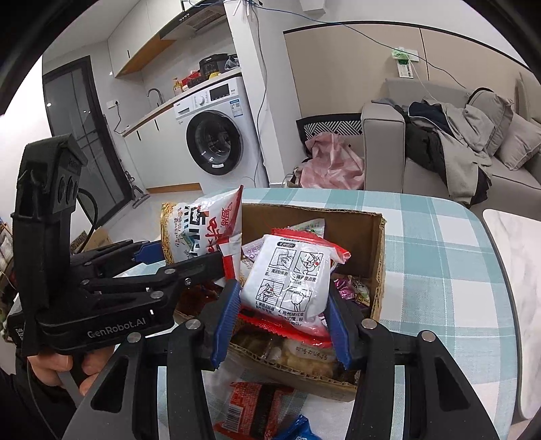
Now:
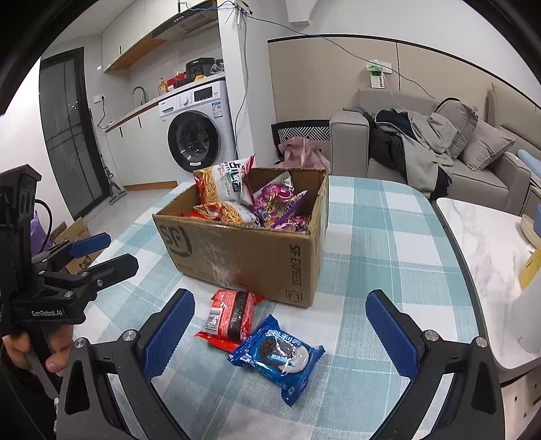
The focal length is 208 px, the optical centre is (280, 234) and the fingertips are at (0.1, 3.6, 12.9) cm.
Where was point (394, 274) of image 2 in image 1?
[449, 346]
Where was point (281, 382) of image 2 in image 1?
out of view
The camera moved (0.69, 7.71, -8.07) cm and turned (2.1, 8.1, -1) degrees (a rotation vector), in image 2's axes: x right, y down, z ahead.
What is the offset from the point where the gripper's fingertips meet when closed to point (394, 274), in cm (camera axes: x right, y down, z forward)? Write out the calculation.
In image 1: (449, 346)
Lens distortion: too large to triangulate
Estimated depth: about 24.3 cm
Right of the camera: about 15.1 cm
Down from the camera: about 5.3 cm
From the fingertips = (right, down, depth) - fingertips = (15.1, 5.3, 24.3) - (0.1, 3.6, 12.9) = (15.0, 1.7, 11.4) cm
Between the fingers? no
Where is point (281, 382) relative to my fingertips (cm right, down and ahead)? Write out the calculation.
In image 1: out of view, so can't triangulate
Estimated depth: about 13.9 cm
Right of the camera: about 0.1 cm
Down from the camera: about 12.2 cm
From the fingertips = (right, down, depth) - fingertips = (0.1, 12.2, 13.9) - (0.1, 3.6, 12.9) = (0.0, 8.6, 1.0) cm
Between the fingers? no
